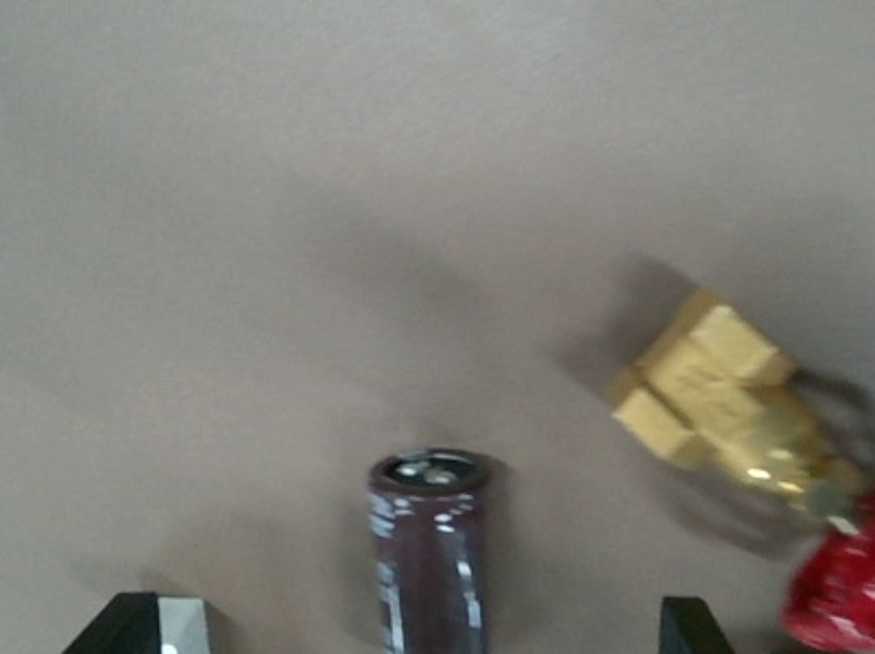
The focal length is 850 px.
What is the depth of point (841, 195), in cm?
19.1
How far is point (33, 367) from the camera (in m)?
0.228
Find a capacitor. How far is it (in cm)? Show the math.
Location: (433, 589)
Endpoints: (378, 588), (487, 590)
Size in pixels = sqrt((487 - 378)^2 + (590 - 588)^2) = 109 px
True size ≈ 2.6 cm
Depth = focal length * true size / size in pixels = 850 * 2.6 / 109 = 20.3 cm
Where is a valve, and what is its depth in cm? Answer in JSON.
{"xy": [784, 445], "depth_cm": 17.9}
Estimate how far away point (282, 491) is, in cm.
22.6
